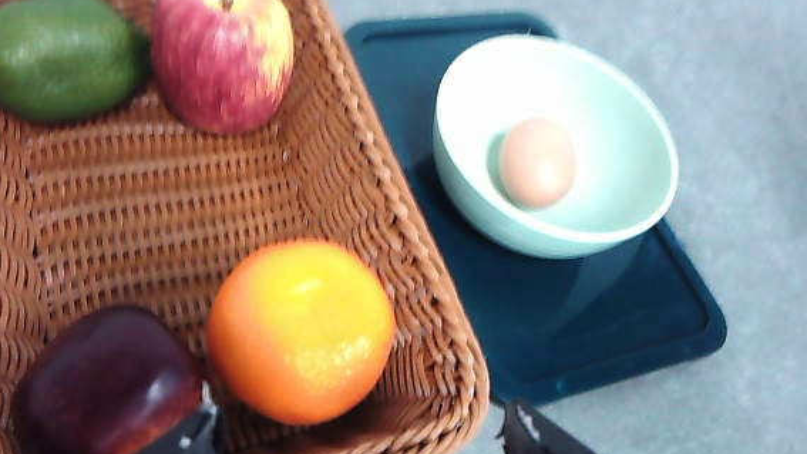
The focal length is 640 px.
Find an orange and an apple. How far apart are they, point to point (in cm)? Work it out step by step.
Orange: pixel (302, 323), depth ≈ 24.8 cm
Apple: pixel (224, 39), depth ≈ 30.0 cm
Offset in the image plane ≈ 13.4 cm
Depth offset = 30.0 − 24.8 = 5.2 cm
Distance = √(offset in the image plane² + depth offset²) = √(13.4² + 5.2²) = 14.4 cm
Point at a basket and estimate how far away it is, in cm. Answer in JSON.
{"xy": [46, 225], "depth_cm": 30.8}
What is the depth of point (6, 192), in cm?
29.6
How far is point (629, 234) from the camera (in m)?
0.325
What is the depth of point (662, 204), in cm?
33.7
